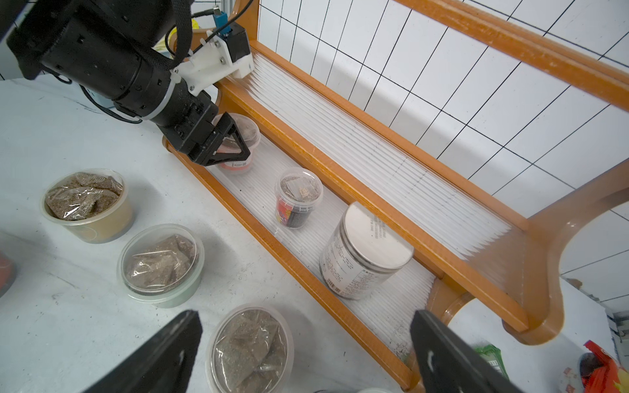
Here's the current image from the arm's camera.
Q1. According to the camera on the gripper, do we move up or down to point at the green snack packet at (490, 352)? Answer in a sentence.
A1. In the gripper's camera frame, the direction toward the green snack packet at (490, 352) is down.

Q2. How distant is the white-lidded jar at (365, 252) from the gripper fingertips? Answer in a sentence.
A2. The separation between the fingertips and the white-lidded jar at (365, 252) measures 14.5 cm.

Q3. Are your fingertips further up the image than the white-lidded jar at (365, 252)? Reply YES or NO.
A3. NO.

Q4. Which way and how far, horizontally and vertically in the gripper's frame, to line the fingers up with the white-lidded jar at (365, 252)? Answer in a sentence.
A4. The in-plane displacement from the gripper axis to the white-lidded jar at (365, 252) amounts to 5.9 cm right and 6.2 cm down.

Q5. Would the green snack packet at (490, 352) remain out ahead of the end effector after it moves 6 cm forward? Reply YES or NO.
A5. YES

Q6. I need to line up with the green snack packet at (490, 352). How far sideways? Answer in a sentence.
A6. To line the gripper up with the green snack packet at (490, 352), it needs to move 25.8 cm right.

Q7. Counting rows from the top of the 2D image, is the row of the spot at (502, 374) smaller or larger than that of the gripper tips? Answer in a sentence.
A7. The row number is larger for the spot at (502, 374).

